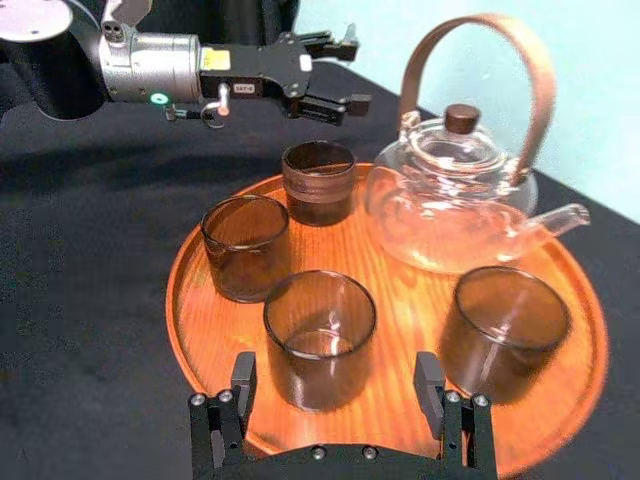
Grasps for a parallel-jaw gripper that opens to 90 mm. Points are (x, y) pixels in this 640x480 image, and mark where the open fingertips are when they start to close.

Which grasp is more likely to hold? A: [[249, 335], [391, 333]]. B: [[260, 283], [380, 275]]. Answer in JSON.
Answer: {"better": "A", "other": "misses"}

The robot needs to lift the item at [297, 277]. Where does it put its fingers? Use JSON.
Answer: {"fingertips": [[250, 340], [391, 339]]}

